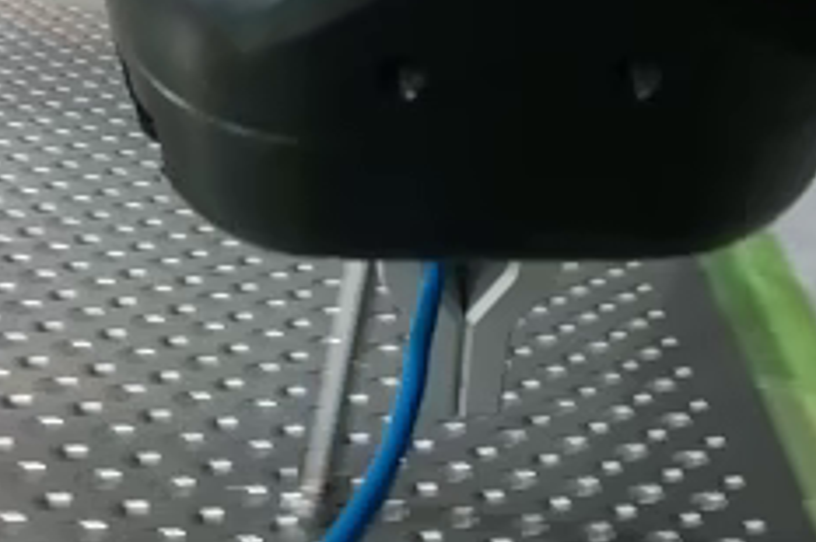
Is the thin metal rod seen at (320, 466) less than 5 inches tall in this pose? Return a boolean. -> True
